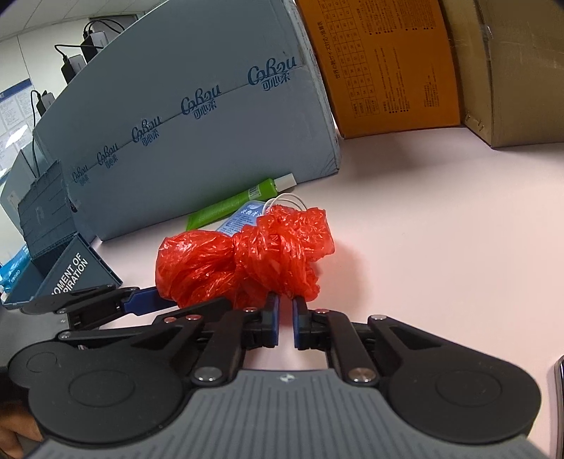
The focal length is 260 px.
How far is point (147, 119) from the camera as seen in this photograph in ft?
0.91

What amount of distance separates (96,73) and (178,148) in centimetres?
17.1

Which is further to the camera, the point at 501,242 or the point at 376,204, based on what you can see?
the point at 376,204

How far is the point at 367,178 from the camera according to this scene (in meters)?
0.29

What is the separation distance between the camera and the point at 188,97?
0.26 meters

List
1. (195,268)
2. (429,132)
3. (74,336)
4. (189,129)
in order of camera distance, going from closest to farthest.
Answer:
(74,336)
(195,268)
(189,129)
(429,132)

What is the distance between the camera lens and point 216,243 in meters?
0.15

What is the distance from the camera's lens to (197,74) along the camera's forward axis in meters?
0.24

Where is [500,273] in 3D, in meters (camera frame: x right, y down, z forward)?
(0.159, 0.029, 0.144)

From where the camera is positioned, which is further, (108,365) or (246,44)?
(246,44)

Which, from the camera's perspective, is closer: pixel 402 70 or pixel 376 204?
pixel 376 204

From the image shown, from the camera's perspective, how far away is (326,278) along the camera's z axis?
0.20 m

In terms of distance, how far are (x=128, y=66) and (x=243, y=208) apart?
0.774 feet

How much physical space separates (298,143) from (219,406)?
0.944ft

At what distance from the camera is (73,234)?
0.25 m

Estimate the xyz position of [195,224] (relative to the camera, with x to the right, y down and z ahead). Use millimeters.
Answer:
(-118, -13, 332)

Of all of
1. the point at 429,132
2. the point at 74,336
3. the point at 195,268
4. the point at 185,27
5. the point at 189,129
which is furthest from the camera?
the point at 429,132

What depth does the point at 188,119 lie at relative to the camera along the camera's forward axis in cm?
27.8

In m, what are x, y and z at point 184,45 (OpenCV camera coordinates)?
(-0.111, -0.208, 0.219)

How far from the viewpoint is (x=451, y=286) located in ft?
0.51

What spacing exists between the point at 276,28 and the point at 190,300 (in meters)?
0.26

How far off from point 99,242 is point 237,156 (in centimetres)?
38.2

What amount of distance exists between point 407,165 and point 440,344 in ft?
0.88
